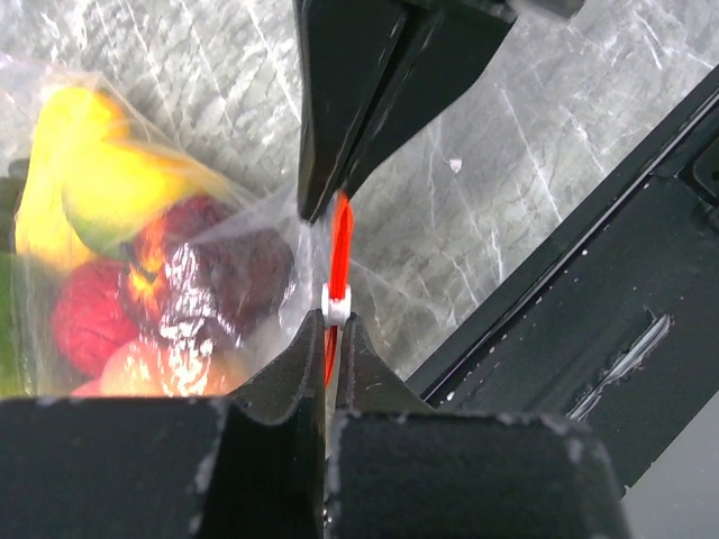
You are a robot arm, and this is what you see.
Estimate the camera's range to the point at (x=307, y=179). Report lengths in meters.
Approx. 0.139 m
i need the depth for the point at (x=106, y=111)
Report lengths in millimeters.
Approx. 225 mm
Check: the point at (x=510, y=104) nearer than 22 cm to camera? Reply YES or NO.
NO
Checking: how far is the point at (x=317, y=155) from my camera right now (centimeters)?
Approx. 12.9 cm
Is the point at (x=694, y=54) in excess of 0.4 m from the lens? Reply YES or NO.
NO
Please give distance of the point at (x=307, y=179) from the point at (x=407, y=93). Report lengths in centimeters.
Approx. 4.1 cm
